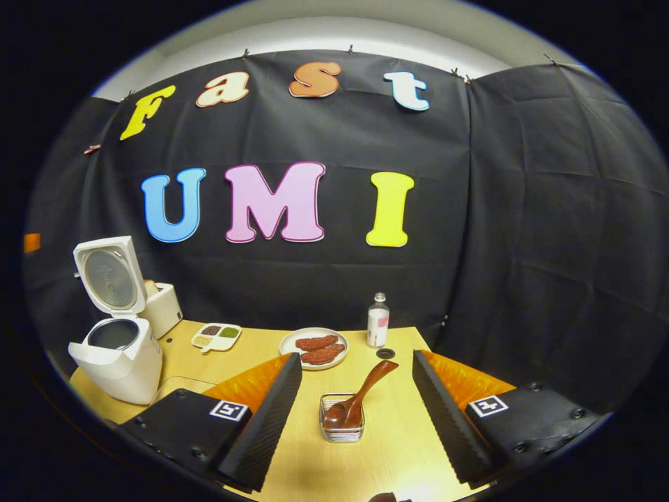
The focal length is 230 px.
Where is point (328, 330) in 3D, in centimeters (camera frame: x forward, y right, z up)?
(65.5, -2.2, -27.7)

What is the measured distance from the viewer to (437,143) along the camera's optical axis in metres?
0.729

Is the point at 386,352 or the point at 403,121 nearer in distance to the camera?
the point at 386,352

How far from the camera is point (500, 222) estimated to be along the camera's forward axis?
64.8 centimetres

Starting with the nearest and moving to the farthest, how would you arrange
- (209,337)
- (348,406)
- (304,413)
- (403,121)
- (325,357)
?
(348,406) < (304,413) < (325,357) < (209,337) < (403,121)

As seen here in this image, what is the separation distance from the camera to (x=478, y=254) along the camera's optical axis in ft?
2.439

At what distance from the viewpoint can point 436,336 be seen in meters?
0.878

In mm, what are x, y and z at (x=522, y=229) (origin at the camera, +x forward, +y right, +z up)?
(561, 637, 91)

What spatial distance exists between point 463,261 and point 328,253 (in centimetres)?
55.0

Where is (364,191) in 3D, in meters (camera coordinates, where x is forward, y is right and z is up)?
(0.740, 0.099, 0.233)

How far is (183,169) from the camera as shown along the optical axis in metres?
0.664

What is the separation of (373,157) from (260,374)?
78.6 cm

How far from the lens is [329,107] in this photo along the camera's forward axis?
0.677 metres

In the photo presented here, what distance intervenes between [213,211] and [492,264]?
1.045 meters

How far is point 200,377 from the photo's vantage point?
1.364ft

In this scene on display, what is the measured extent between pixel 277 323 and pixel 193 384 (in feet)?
1.492

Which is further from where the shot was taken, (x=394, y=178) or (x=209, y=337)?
(x=394, y=178)

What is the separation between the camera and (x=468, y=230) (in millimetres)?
775

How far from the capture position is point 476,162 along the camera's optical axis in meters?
0.727

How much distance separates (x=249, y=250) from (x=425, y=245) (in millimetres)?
641

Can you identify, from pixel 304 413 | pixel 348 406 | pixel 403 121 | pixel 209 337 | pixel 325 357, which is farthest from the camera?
pixel 403 121

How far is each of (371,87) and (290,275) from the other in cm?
91.4
